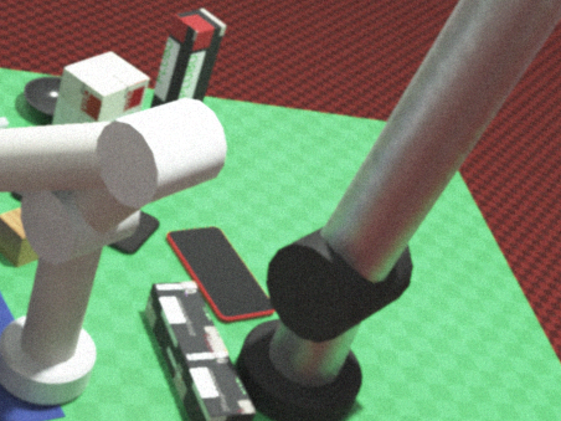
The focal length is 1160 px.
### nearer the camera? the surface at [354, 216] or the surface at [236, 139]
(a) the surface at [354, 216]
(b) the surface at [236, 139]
(a)

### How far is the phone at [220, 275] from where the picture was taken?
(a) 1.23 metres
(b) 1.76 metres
(a)

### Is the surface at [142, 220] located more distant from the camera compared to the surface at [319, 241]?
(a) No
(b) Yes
(b)

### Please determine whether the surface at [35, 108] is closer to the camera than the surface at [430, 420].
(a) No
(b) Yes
(a)

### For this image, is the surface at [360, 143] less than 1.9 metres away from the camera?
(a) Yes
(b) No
(a)

